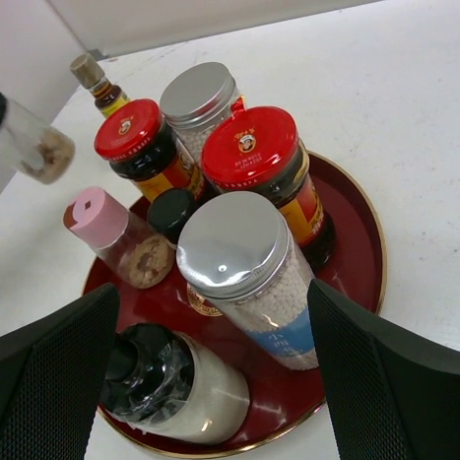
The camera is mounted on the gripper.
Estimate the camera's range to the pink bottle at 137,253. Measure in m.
0.369

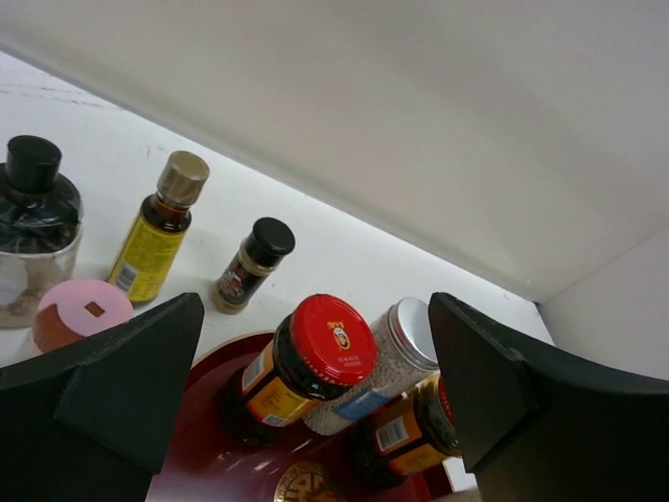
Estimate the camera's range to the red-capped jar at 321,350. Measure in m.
0.254

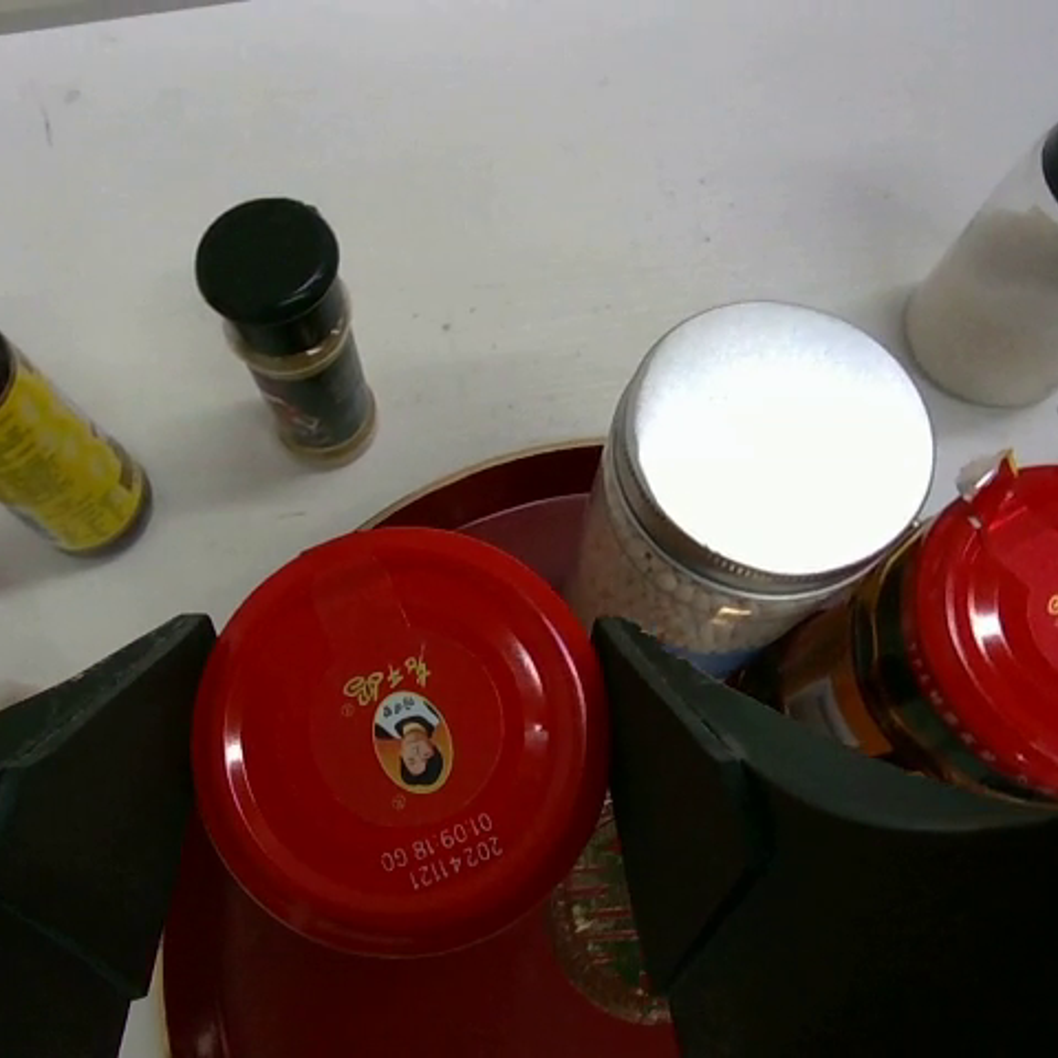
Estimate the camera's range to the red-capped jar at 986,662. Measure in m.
0.157

